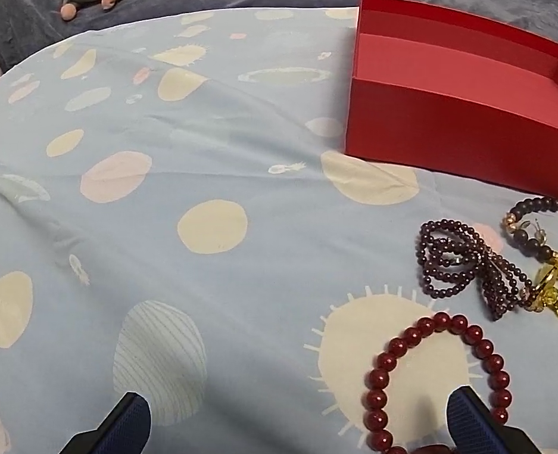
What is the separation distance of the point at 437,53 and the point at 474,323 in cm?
30.4

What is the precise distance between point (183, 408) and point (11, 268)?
5.34 inches

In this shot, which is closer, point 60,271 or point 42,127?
point 60,271

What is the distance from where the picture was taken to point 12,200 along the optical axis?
19.6cm

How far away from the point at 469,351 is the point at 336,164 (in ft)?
0.391

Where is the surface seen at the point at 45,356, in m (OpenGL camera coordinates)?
(-0.106, -0.053, -0.133)

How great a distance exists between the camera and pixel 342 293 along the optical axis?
0.487 feet

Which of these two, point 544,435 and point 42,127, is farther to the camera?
point 42,127

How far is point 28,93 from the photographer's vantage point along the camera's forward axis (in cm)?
33.9

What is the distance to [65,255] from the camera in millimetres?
164

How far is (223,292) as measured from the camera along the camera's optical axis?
152mm

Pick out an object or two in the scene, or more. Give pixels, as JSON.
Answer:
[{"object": "dark red bead bracelet", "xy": [438, 385]}]

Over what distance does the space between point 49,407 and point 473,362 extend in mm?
177

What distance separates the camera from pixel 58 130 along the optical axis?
26.1 cm

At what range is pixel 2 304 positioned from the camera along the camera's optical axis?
0.152 meters

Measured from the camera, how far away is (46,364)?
130 millimetres

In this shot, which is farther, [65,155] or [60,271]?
[65,155]

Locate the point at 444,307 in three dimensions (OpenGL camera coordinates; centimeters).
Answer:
(7.0, -3.2, -14.2)
